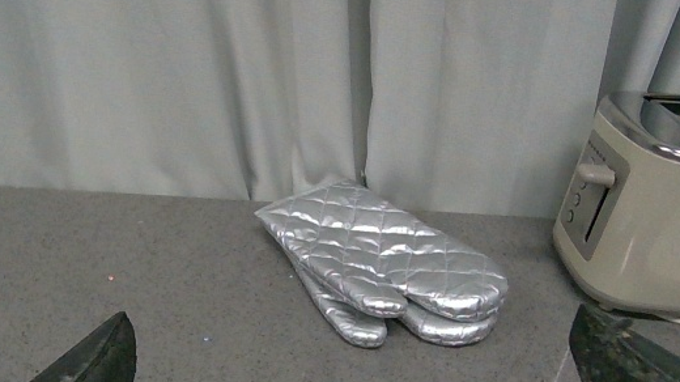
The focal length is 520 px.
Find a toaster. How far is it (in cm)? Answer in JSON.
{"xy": [636, 220], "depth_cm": 47.8}
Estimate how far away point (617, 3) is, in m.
0.55
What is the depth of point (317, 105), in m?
0.62
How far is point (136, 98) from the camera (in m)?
0.64
